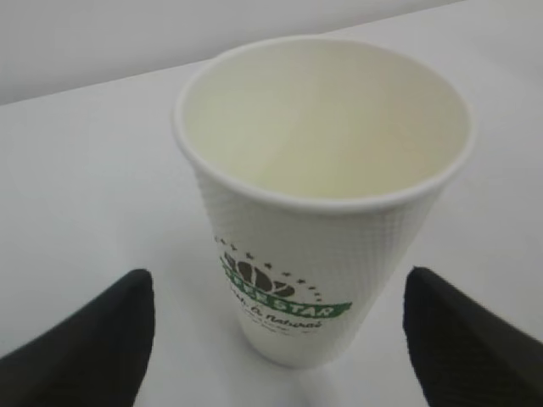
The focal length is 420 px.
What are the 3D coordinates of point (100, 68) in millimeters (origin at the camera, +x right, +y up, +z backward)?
(-149, 106, -366)

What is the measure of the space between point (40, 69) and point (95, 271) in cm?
21.3

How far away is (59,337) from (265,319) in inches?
3.23

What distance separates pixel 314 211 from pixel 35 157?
249mm

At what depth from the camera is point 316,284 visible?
0.12 m

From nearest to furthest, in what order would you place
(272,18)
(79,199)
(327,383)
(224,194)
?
1. (224,194)
2. (327,383)
3. (79,199)
4. (272,18)

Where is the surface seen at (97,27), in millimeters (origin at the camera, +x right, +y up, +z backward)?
(-141, 132, -343)

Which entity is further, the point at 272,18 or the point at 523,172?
the point at 272,18

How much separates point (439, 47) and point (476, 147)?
0.552 feet

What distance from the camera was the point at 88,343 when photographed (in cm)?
7.7

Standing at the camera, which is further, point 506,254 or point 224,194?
point 506,254

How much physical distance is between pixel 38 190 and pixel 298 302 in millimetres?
198

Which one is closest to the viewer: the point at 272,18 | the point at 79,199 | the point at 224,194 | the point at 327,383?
the point at 224,194

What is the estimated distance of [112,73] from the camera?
37.4 cm

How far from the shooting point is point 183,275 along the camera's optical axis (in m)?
0.21

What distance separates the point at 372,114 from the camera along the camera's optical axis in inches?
6.19

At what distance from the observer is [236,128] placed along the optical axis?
0.498ft

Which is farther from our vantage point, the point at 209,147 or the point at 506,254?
the point at 506,254

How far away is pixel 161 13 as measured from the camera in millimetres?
363

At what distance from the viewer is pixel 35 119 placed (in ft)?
1.02

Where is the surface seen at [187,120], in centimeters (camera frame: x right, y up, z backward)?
(-2.3, 1.9, -11.7)

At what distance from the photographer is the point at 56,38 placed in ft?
1.09

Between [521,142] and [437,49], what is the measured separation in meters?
0.15
